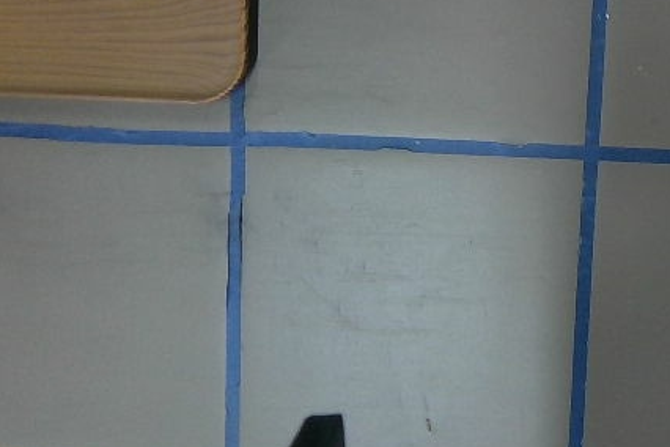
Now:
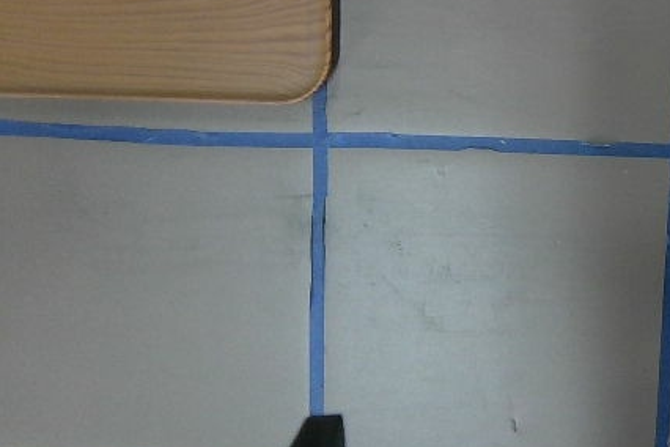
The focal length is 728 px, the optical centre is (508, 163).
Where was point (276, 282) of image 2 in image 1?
[193, 280]
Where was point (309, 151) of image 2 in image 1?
[226, 150]
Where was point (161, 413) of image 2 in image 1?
[78, 409]
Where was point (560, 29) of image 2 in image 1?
[474, 31]
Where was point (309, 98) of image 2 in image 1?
[225, 97]
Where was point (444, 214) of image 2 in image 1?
[359, 214]
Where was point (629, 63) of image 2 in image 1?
[542, 66]
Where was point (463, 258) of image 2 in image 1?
[378, 257]
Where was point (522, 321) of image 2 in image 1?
[437, 321]
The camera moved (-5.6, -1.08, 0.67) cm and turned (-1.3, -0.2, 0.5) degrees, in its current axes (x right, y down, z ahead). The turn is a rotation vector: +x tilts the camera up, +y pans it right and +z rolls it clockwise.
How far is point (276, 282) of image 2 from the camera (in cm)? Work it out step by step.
Match in image 1: (193, 280)
Lens distortion: small
Corrected for the turn = (193, 280) rotated by (1.3, 0.2, -0.5) degrees = (198, 266)
Parallax in x = 198 - 276 = -78 px
Pixels from centre = 198 - 508 = -310 px
Depth = (focal length * move right - pixels from centre * move ahead) / parallax = (728 * (-5.6) - (-310) * 0.67) / (-78) = (-4076.8 - (-207.7)) / (-78) = -3869.1 / (-78) = 49.6 cm
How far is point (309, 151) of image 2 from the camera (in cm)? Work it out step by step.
Match in image 1: (226, 150)
Lens distortion: small
Corrected for the turn = (226, 150) rotated by (1.3, 0.2, -0.5) degrees = (229, 136)
Parallax in x = 229 - 309 = -80 px
Pixels from centre = 229 - 508 = -279 px
Depth = (focal length * move right - pixels from centre * move ahead) / parallax = (728 * (-5.6) - (-279) * 0.67) / (-80) = (-4076.8 - (-186.93)) / (-80) = -3889.87 / (-80) = 48.6 cm
